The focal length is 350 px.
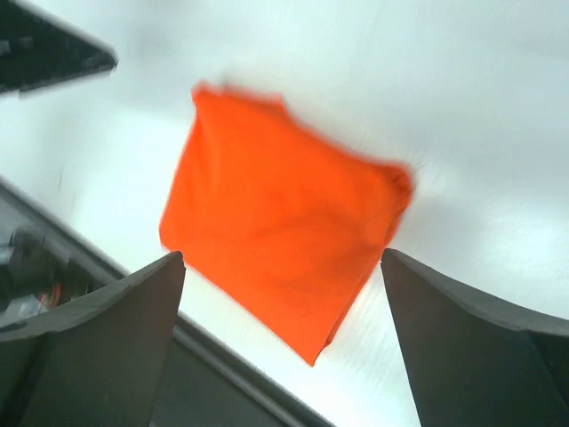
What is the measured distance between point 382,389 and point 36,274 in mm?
495

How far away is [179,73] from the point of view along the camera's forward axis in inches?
16.62

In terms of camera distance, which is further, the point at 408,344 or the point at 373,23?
the point at 373,23

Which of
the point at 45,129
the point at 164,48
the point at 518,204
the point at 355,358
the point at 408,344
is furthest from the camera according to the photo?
the point at 45,129

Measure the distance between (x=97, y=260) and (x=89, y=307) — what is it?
17.93 inches

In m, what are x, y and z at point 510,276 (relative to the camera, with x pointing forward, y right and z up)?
(0.290, 0.190, -0.052)

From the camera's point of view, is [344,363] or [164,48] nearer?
[344,363]

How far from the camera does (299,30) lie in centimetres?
36.2

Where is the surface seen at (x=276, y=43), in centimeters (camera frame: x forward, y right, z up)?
(37.2, -0.8, 18.3)

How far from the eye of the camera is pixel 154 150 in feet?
1.44

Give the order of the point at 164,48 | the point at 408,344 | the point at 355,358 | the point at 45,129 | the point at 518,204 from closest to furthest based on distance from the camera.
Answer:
1. the point at 408,344
2. the point at 518,204
3. the point at 355,358
4. the point at 164,48
5. the point at 45,129

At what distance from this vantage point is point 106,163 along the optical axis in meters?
0.47

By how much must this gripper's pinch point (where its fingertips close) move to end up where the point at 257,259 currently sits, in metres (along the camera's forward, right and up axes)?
(0.218, -0.028, -0.029)

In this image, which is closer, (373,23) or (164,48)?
(373,23)

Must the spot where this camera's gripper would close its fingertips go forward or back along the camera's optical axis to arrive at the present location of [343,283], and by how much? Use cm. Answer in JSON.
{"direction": "forward", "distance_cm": 17.9}

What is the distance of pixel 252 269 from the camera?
0.37 metres

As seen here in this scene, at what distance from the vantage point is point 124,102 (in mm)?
458

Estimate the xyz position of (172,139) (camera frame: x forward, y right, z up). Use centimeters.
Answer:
(42.9, -13.9, 9.3)

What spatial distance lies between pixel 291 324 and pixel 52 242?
40.8 centimetres

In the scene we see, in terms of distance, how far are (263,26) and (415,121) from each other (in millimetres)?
195

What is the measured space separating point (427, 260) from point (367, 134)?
0.13m

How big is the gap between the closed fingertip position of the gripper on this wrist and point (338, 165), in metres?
0.20

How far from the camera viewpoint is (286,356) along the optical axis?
1.224 feet

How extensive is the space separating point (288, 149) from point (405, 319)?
0.798 feet

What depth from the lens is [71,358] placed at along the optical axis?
73mm

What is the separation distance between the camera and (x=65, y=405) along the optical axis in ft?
0.23

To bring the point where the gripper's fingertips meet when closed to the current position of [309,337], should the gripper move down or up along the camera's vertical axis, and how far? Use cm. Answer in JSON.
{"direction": "down", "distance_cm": 10.3}
